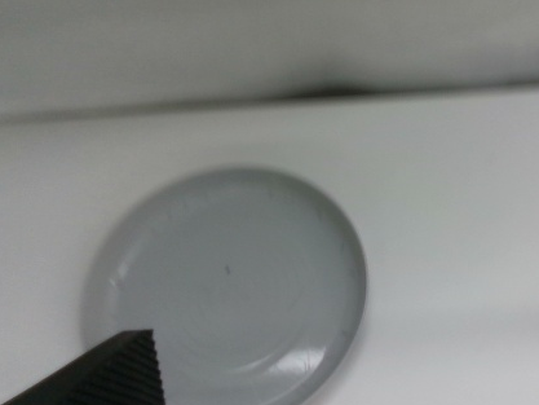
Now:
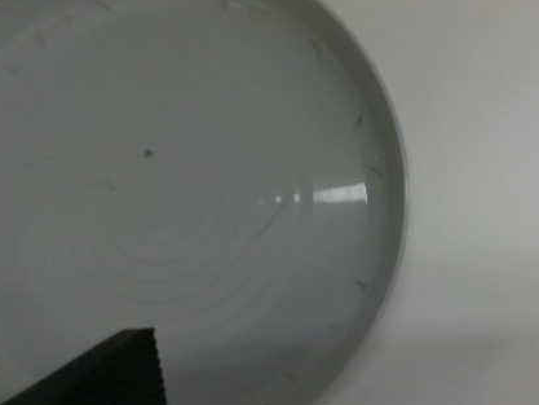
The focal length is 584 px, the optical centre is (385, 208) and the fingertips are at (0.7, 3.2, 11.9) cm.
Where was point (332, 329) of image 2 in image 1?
[328, 359]
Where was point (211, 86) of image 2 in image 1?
[262, 234]
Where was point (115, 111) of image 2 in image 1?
[209, 249]
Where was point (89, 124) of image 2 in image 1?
[194, 257]
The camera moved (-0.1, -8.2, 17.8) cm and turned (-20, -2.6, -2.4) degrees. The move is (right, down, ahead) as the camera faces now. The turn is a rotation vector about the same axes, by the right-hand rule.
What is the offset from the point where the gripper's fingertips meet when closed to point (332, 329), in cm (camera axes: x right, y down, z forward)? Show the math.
In image 1: (328, 359)
Lens distortion: small
Without the rotation = (328, 359) rotated by (20, 2.6, 2.4) degrees = (354, 150)
Parallax in y = 150 - 329 = -179 px
Pixels from centre = 150 - 208 = -58 px
Depth = (focal length · move down - pixels from centre · move ahead) / parallax = (584 · (-8.2) - (-58) · 17.8) / (-179) = (-4788.8 - (-1032.4)) / (-179) = -3756.4 / (-179) = 21.0 cm
Right of the camera = (x - centre x) · depth / focal length = (332 - 385) · 21.0 / 584 = -1.9 cm
Down from the camera = (y - centre y) · depth / focal length = (329 - 208) · 21.0 / 584 = 4.4 cm
Offset = (right, down, depth) - fingertips = (-1.9, 4.4, 21.0) - (0.7, 3.2, 11.9) = (-2.6, 1.2, 9.1) cm
Would closing now pinch that exact spot? no
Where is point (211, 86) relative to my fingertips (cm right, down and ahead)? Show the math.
In image 1: (262, 234)
Lens distortion: small
Without the rotation = (262, 234) rotated by (20, 2.6, 2.4) degrees = (288, 20)
Parallax in x = 288 - 211 = 77 px
Pixels from centre = 288 - 385 = -97 px
Depth = (focal length · move right - pixels from centre · move ahead) / parallax = (584 · (-0.1) - (-97) · 17.8) / 77 = (-58.4 - (-1726.6)) / 77 = 1668.2 / 77 = 21.7 cm
Right of the camera = (x - centre x) · depth / focal length = (211 - 385) · 21.7 / 584 = -6.5 cm
Down from the camera = (y - centre y) · depth / focal length = (86 - 208) · 21.7 / 584 = -4.5 cm
Offset = (right, down, depth) - fingertips = (-6.5, -4.5, 21.7) - (0.7, 3.2, 11.9) = (-7.2, -7.7, 9.8) cm
Would closing now pinch that exact spot? no
